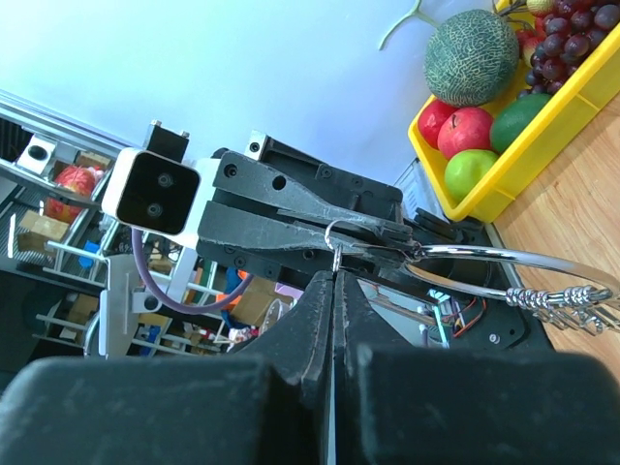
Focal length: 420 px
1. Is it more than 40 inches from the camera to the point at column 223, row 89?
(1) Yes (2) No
(2)
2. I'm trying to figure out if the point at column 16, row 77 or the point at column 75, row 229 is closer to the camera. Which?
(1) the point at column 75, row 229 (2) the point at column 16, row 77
(2)
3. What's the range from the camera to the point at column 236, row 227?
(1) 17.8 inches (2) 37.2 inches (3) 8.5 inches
(3)
